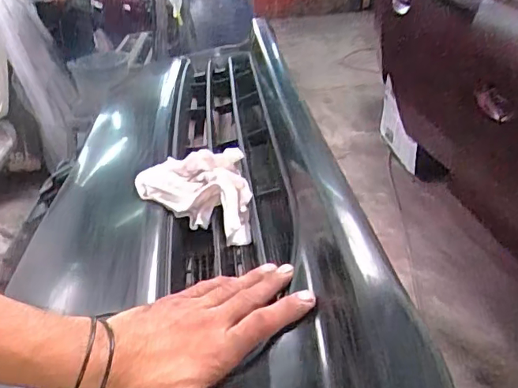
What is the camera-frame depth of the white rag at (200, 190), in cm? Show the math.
Opposite edges: (137, 193), (252, 193)
Actual size parallel to the image plane ≈ 12.6 cm
Size in the image = 252 − 137 = 115 px
Focal length ≈ 530 px
Depth = focal length × actual size / size in the image = 530 × 12.6 / 115 = 58.1 cm
